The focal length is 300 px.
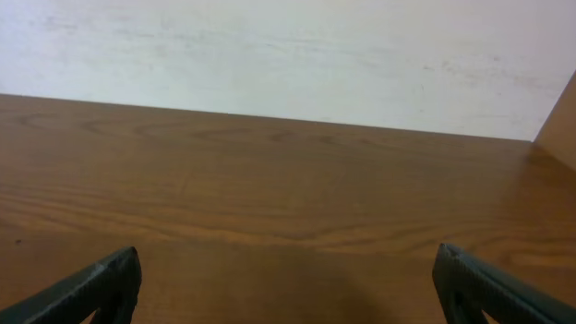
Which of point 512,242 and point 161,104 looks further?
point 161,104

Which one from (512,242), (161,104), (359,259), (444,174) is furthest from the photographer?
(161,104)

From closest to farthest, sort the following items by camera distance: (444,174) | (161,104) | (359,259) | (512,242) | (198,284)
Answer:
(198,284), (359,259), (512,242), (444,174), (161,104)

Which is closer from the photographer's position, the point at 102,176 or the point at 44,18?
the point at 102,176

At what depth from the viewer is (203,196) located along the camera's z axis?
378 mm

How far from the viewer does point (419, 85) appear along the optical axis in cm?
57.5

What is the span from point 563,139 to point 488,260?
415 millimetres

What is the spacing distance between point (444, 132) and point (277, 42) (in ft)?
1.269

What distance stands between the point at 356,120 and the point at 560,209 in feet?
1.132

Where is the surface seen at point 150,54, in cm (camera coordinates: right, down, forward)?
(-25.5, -20.0, 55.0)

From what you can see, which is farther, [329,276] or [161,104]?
[161,104]

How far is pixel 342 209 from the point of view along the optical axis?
384mm

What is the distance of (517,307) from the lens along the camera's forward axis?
6.3cm

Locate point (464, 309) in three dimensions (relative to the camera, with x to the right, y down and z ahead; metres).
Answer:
(0.049, 0.041, 0.083)

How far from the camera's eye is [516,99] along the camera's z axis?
23.16 inches

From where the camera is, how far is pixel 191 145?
48.2cm

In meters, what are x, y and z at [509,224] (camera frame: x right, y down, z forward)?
(0.288, 0.082, 0.390)

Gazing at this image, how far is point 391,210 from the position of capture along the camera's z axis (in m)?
0.392

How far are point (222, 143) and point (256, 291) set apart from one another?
28.2 centimetres

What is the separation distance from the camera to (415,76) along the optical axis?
1.859 ft

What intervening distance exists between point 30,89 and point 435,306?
0.768m

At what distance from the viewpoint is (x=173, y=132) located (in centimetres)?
51.6

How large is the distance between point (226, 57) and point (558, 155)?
26.07 inches
